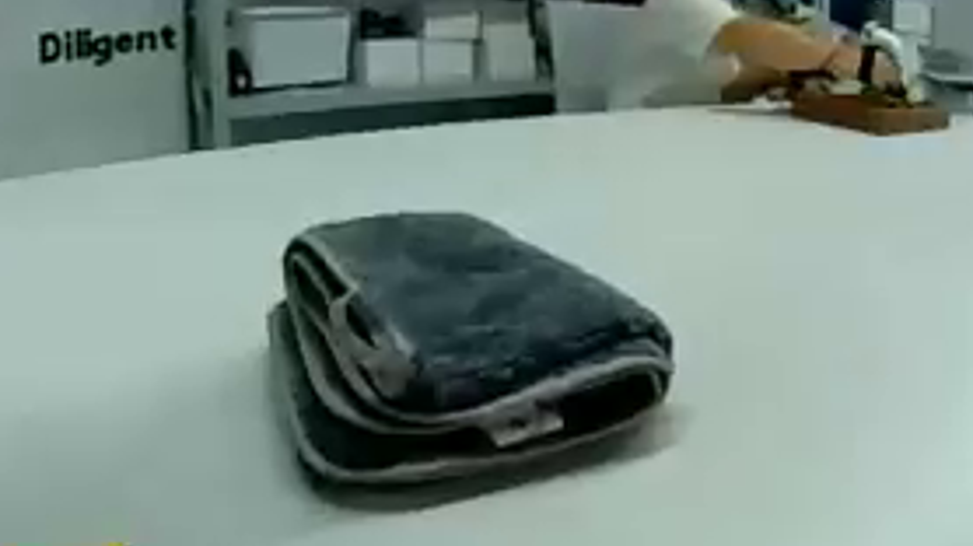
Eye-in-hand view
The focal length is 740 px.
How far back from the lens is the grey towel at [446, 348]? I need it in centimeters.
Somewhere near 32.2 centimeters.

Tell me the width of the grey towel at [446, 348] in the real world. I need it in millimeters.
189 millimeters

